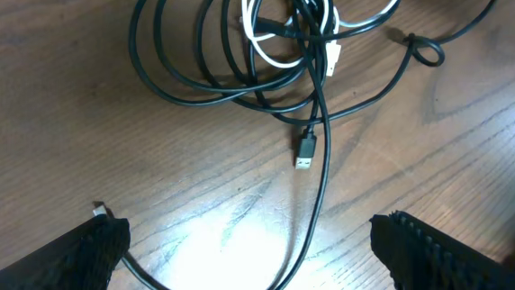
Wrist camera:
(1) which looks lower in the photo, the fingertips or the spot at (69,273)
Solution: In the photo, the spot at (69,273) appears lower than the fingertips.
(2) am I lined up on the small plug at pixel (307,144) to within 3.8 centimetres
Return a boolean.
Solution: false
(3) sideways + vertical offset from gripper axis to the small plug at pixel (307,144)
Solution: In the gripper's own frame, pointing the fingers straight at the small plug at pixel (307,144) calls for a shift of 4.4 centimetres right and 4.3 centimetres down.
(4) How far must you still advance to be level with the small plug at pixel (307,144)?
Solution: In the gripper's forward direction, the gap from the tips to the small plug at pixel (307,144) measures 13.5 centimetres.
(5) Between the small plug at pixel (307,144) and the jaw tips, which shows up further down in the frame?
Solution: The jaw tips are further down in the frame.
